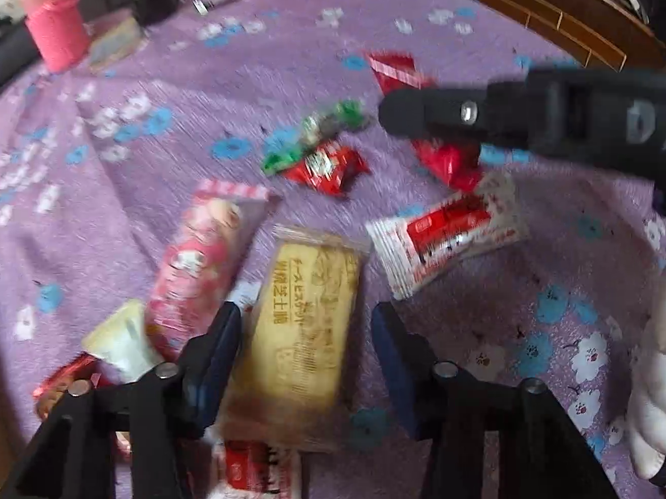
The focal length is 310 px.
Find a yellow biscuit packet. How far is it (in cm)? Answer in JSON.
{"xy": [281, 393], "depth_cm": 9.7}
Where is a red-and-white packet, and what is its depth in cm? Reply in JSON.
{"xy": [479, 221], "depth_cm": 12.0}
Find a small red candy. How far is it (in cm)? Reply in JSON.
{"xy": [332, 164], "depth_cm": 14.8}
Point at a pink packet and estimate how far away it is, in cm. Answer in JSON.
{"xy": [222, 219], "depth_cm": 13.7}
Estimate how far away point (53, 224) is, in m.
0.160
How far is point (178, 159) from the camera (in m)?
0.178
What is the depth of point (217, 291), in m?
0.128
